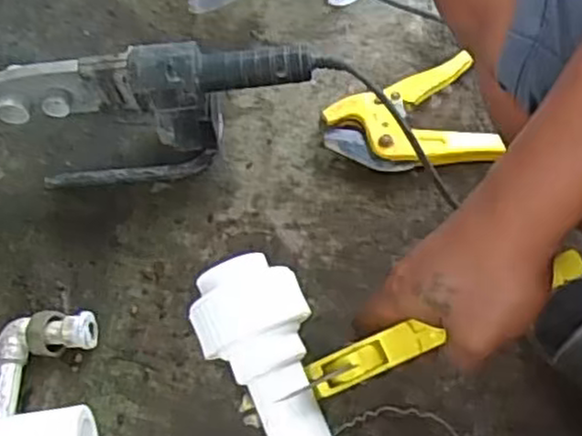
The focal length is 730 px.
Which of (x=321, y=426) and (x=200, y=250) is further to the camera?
(x=200, y=250)

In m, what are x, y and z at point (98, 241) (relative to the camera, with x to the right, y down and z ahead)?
(-0.185, 0.022, 0.698)

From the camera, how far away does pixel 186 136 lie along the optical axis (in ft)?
2.304

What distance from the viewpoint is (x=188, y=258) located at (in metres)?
0.687

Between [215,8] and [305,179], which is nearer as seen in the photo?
[305,179]

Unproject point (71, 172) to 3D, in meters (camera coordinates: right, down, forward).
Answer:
(-0.215, -0.045, 0.713)

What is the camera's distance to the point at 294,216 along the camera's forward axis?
710 mm

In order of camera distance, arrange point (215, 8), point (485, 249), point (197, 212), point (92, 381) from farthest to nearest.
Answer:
point (215, 8), point (197, 212), point (92, 381), point (485, 249)

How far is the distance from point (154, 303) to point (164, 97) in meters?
0.188

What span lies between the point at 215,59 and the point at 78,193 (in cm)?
19.7

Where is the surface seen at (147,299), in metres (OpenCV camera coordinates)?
(-0.133, 0.076, 0.672)

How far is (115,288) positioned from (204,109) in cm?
18.7

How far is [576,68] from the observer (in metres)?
0.330

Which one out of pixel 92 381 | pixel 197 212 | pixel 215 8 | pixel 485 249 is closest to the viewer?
pixel 485 249

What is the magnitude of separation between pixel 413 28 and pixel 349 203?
0.735 ft

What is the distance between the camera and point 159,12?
813mm

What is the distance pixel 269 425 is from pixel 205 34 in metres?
0.524

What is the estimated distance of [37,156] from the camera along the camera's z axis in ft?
2.398

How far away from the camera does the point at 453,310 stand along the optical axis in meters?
0.376

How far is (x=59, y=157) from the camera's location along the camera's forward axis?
2.398 ft

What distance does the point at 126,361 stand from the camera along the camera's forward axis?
2.135 feet

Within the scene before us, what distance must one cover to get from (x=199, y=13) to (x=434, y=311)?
537mm

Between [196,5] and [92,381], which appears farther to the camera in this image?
[196,5]
